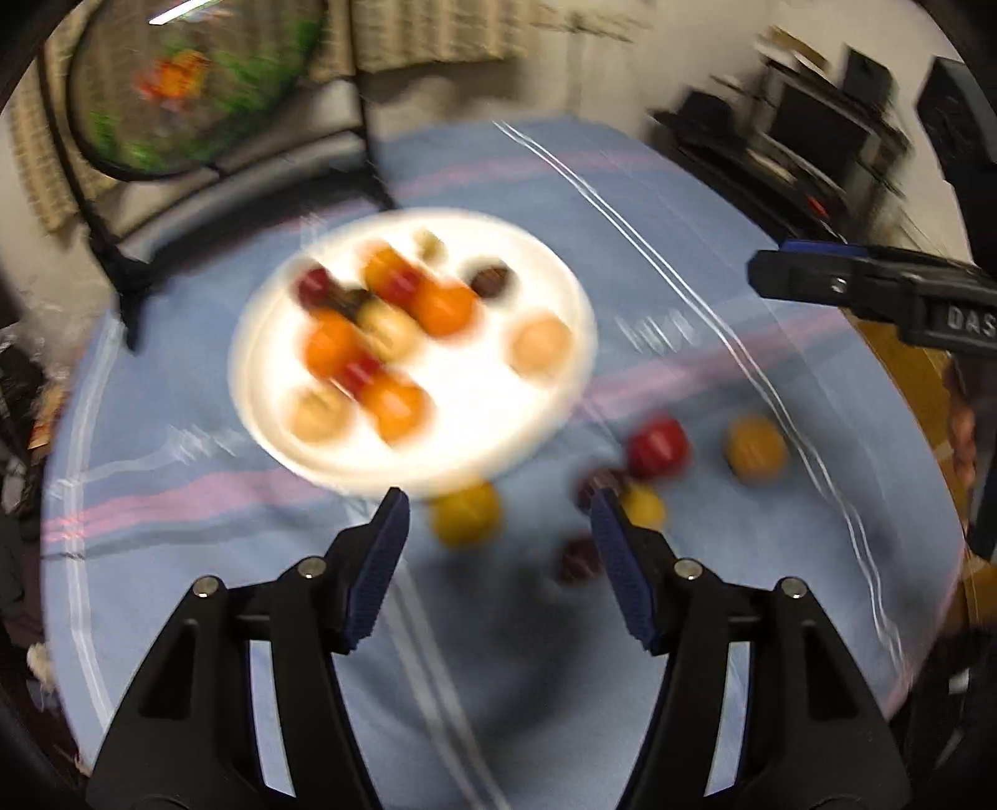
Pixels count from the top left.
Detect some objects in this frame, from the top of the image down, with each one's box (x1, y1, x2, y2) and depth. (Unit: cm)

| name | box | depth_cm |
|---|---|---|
| white plate | [229, 209, 597, 497] | 23.7 |
| orange fruit | [361, 244, 414, 295] | 27.7 |
| dark purple fruit | [469, 264, 513, 301] | 27.5 |
| dark purple fruit | [296, 265, 338, 311] | 26.4 |
| orange fruit | [411, 281, 479, 338] | 24.8 |
| beige round fruit | [357, 299, 424, 363] | 23.4 |
| beige round fruit | [507, 312, 573, 381] | 23.0 |
| orange fruit | [303, 312, 364, 381] | 22.8 |
| red apple | [336, 351, 383, 399] | 22.4 |
| orange fruit | [360, 372, 432, 444] | 20.8 |
| beige round fruit | [288, 386, 355, 444] | 20.6 |
| red apple | [627, 416, 690, 480] | 19.9 |
| beige round fruit | [725, 416, 789, 484] | 20.4 |
| dark purple fruit | [576, 467, 630, 514] | 20.2 |
| beige round fruit | [620, 484, 667, 531] | 19.4 |
| dark purple fruit | [557, 536, 604, 585] | 17.9 |

